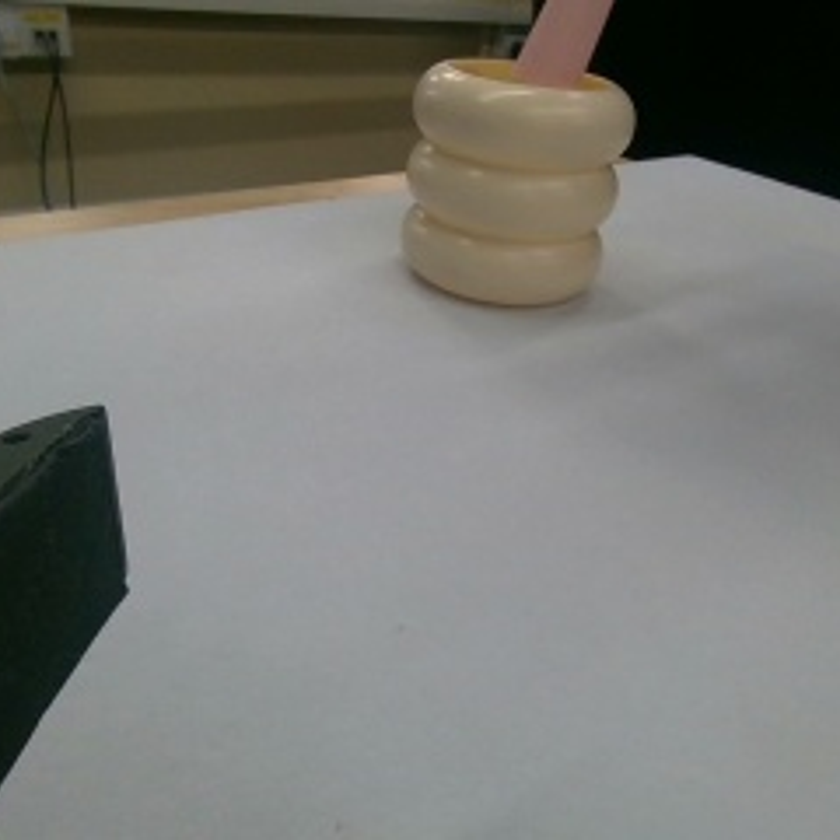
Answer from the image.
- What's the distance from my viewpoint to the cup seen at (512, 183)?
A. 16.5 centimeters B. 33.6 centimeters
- B
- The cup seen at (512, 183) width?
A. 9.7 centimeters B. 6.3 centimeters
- A
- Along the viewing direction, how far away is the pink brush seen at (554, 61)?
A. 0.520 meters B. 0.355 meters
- B
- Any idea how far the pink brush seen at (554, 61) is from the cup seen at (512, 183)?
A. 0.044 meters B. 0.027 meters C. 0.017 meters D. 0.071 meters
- D
